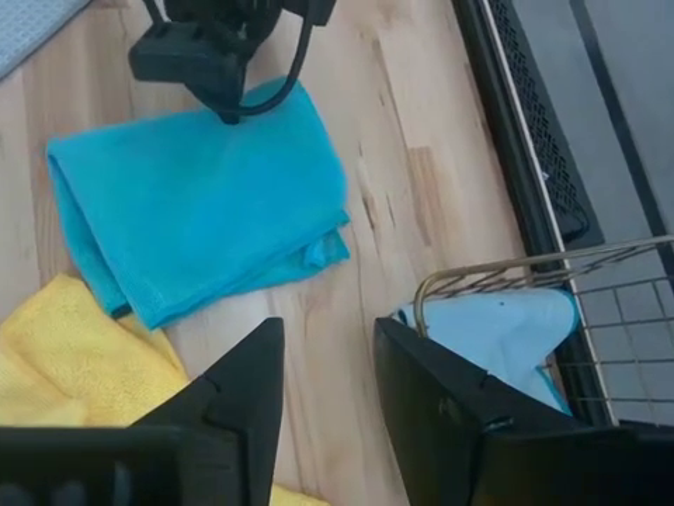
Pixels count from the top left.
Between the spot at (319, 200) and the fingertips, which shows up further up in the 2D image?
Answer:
In the 2D image, the spot at (319, 200) appears further up.
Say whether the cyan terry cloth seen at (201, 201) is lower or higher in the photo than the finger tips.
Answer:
The cyan terry cloth seen at (201, 201) is higher in the photo.
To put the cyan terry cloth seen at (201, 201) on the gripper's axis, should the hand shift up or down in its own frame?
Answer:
Go down.
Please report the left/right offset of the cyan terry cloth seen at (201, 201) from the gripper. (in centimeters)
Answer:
Best guess: 7.3 cm to the left.
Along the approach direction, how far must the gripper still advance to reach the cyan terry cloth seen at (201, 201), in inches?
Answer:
Still 9.0 in.
